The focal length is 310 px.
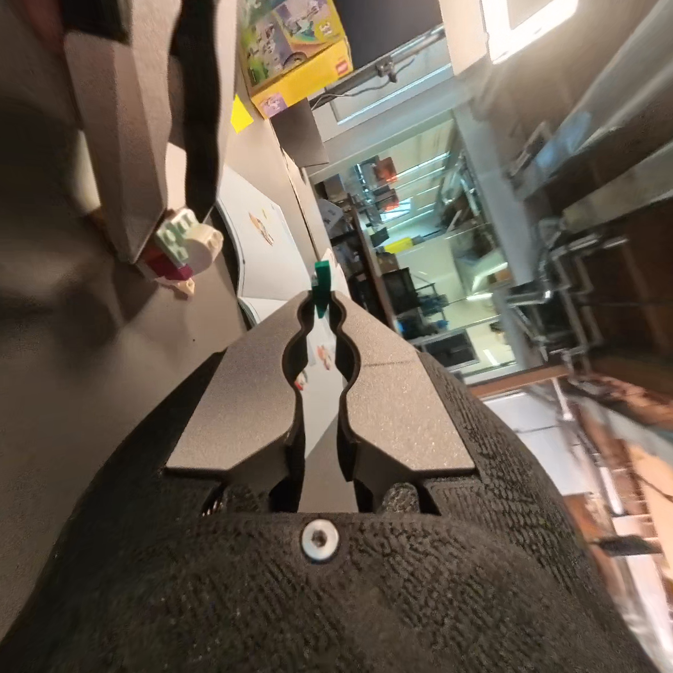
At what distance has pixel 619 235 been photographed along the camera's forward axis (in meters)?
3.310

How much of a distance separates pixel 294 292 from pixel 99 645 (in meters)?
0.293

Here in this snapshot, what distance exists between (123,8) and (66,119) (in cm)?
3.8

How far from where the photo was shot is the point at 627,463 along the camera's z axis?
4739 mm

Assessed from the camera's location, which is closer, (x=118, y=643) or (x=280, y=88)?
(x=118, y=643)

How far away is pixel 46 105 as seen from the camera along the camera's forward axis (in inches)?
3.30

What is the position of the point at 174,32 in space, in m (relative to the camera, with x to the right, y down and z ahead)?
(-0.063, -0.117, 0.113)

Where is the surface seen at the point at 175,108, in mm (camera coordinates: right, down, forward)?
(-72, -101, 131)

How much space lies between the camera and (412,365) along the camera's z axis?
0.093 m

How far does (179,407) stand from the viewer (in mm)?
77

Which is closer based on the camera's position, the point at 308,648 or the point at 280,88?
the point at 308,648

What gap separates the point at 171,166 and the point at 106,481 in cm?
19.5

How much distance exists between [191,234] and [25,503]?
10.1 cm

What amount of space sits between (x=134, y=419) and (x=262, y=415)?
6.8cm

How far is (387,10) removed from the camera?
1.646 meters

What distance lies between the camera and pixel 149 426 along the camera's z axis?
0.239 ft

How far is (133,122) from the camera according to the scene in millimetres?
83

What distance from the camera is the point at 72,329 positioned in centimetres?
10.0

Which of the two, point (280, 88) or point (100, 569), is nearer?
point (100, 569)

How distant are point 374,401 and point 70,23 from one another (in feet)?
0.381

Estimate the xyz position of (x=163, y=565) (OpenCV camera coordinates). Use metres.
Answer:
(-0.026, 0.034, 0.048)
